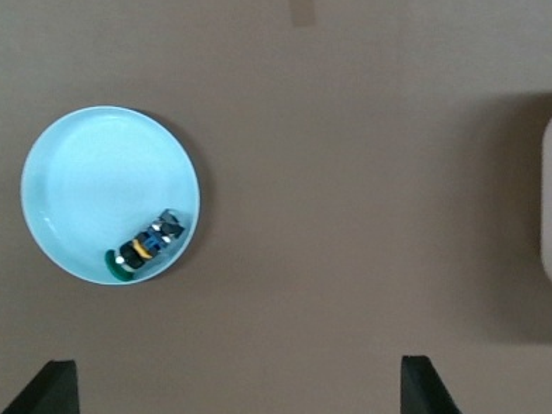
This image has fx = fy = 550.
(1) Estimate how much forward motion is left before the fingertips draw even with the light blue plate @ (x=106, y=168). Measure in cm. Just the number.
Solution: 40.7
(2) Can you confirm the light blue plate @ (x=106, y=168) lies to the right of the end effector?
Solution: No
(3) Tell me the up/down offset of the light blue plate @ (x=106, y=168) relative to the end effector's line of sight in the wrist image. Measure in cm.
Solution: up by 1.9
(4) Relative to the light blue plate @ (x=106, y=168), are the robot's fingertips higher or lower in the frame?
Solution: Lower
